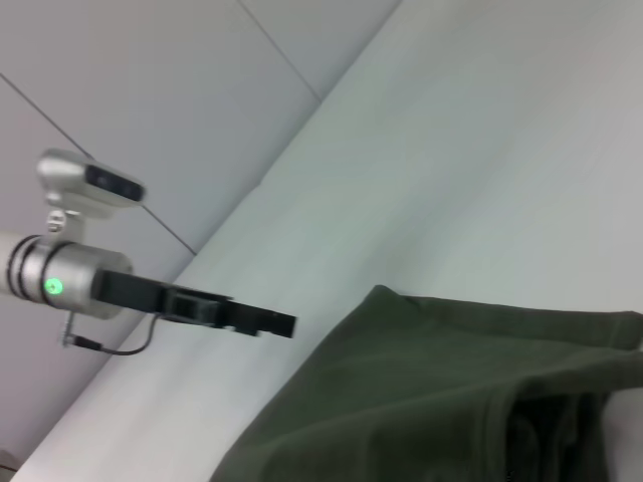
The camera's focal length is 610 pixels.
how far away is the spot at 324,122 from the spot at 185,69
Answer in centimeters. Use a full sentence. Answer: The vector from the spot at 185,69 to the spot at 324,122 has a length of 24.4 centimeters.
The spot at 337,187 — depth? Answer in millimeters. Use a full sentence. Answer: The spot at 337,187 lies at roughly 785 millimeters from the camera.
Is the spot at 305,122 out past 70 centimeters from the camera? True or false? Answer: True
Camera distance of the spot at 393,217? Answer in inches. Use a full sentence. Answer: The distance between the lens and the spot at 393,217 is 24.3 inches.
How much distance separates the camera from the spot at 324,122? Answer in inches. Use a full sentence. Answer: The estimated depth of the spot at 324,122 from the camera is 41.0 inches.
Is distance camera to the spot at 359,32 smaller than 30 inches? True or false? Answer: False
